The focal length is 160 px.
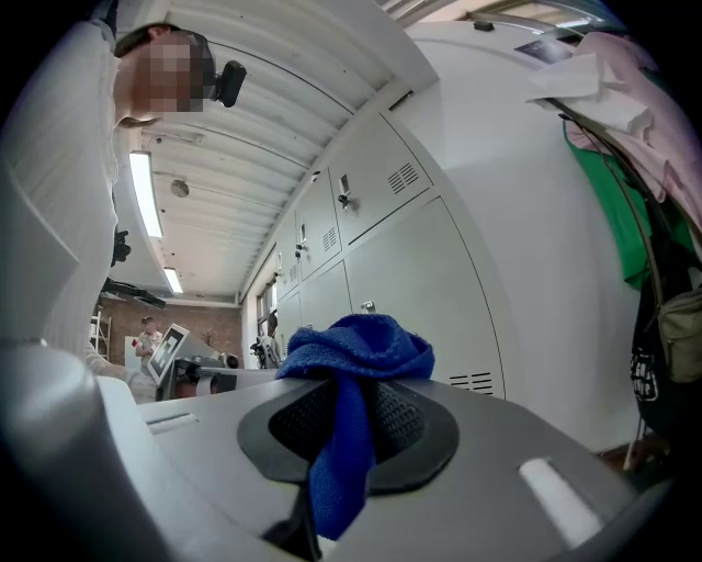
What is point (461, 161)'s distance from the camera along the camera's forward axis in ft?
1.925

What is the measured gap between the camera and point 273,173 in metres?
1.510

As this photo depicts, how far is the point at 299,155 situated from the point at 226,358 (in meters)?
1.880

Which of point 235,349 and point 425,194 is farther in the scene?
point 235,349

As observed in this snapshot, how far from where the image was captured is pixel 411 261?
12.32 inches

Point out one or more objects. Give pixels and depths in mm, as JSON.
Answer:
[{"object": "cloth", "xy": [358, 347], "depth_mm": 91}]

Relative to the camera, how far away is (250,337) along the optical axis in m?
3.510

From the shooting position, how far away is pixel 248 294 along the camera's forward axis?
3.689 meters

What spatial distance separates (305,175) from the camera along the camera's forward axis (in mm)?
1614

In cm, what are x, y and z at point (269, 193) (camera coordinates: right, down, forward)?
(-97.5, -107.6, 173.6)

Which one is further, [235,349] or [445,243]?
[235,349]

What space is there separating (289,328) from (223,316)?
4.597 metres

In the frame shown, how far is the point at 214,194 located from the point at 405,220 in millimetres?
2250

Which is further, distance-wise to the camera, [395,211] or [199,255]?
[199,255]

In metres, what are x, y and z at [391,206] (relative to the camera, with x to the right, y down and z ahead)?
(0.095, -0.177, 0.359)

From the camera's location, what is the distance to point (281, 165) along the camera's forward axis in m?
1.443

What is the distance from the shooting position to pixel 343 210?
491 millimetres

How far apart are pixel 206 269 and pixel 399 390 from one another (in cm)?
399.6
